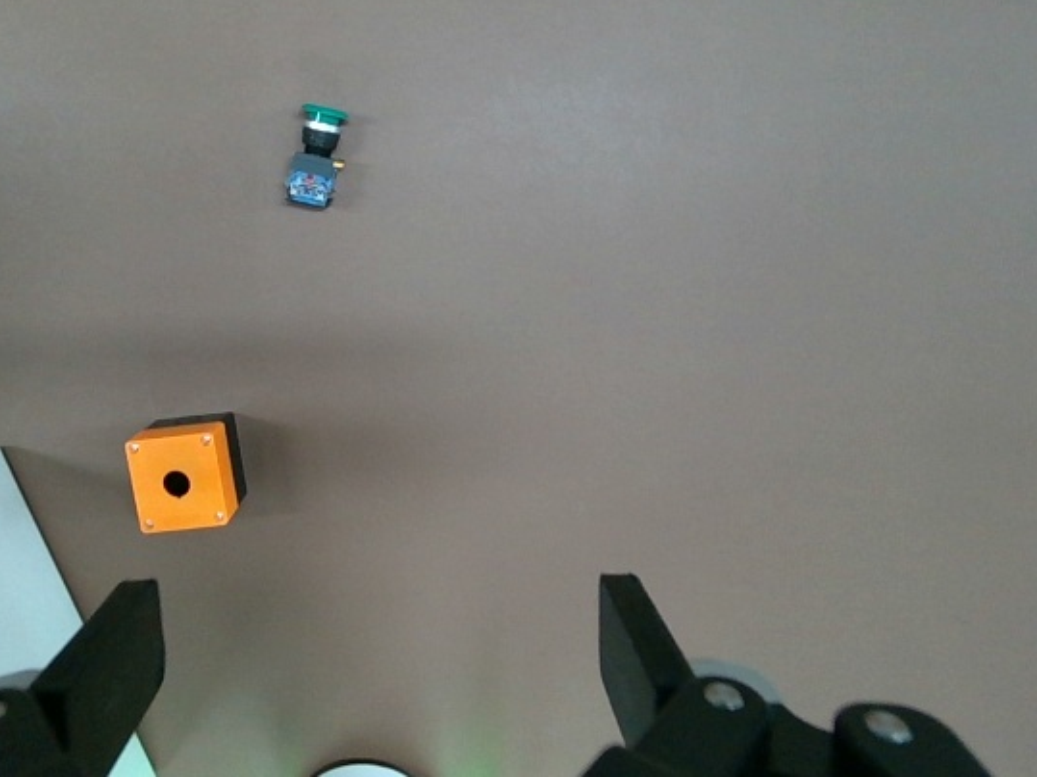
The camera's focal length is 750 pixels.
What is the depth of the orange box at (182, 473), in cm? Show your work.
Physical size ≈ 8.9 cm
Opposite edges: (131, 480), (242, 466)
Size in the image = sqrt((242 - 131)^2 + (480 - 466)^2) = 112 px
Depth = focal length * physical size / size in the image = 750 * 8.9 / 112 = 59.6 cm
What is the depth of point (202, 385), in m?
0.65
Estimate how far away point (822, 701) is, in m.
0.68
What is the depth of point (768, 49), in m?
0.59
